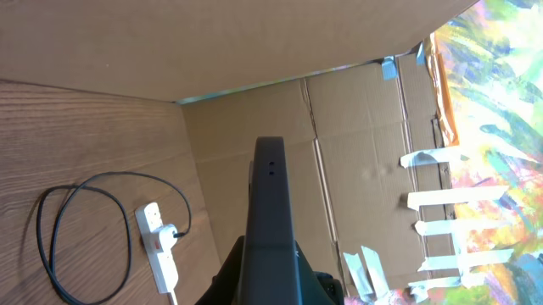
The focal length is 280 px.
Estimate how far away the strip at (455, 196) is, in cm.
90.5
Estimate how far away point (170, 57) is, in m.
0.46
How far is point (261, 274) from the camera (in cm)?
6.6
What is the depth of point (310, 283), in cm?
6.3
